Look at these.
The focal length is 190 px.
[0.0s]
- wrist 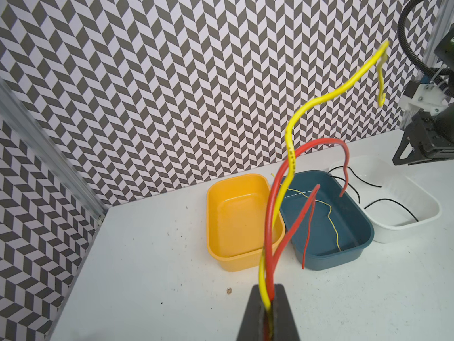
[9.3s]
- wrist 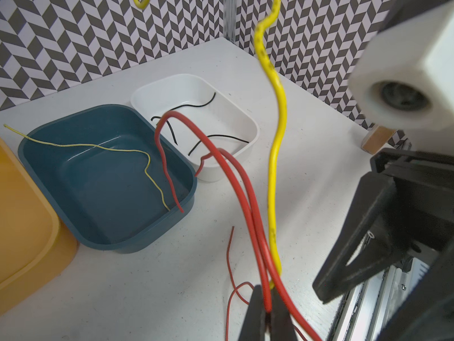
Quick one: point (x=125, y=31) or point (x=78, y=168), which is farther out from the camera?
point (x=125, y=31)
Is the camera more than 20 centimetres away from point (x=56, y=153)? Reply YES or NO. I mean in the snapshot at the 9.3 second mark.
YES
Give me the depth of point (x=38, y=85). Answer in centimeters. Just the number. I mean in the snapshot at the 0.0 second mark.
55.1
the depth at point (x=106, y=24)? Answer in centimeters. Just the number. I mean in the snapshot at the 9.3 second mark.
55.3
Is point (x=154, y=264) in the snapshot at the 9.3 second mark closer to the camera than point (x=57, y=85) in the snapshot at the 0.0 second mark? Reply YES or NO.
YES
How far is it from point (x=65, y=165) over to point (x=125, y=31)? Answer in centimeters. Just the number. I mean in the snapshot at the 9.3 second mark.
37.7
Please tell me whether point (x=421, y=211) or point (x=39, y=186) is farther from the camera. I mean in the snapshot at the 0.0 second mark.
point (x=39, y=186)
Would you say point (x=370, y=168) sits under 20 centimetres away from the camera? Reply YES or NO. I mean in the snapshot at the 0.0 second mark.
NO
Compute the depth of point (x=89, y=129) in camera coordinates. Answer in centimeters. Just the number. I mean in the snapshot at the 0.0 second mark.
60.9
